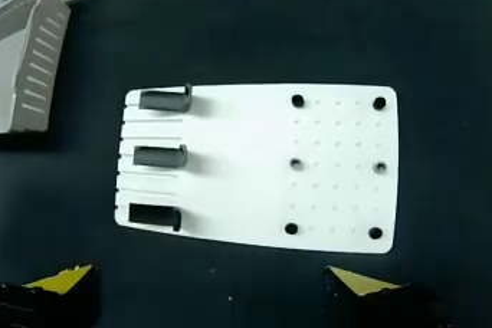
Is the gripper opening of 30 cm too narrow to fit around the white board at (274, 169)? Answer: nope
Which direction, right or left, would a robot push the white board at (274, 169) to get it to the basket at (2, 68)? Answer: left
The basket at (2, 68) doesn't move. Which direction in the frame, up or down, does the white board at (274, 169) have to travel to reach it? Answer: up
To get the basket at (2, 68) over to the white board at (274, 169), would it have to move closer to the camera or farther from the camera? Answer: closer
